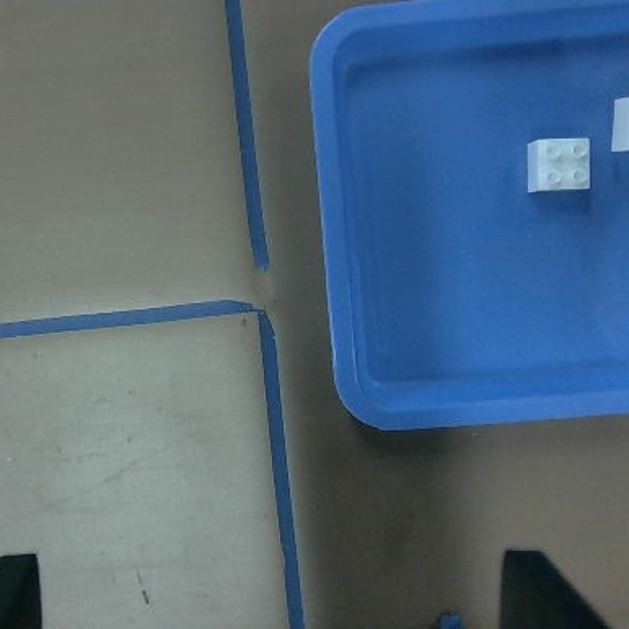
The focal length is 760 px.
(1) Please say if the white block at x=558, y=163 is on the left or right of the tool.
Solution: Right
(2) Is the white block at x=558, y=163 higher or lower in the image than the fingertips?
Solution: Higher
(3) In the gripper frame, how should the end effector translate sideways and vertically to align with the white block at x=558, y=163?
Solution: Right by 19.9cm, then up by 10.0cm
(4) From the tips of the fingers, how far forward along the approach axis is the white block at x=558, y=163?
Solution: Roughly 32.8cm
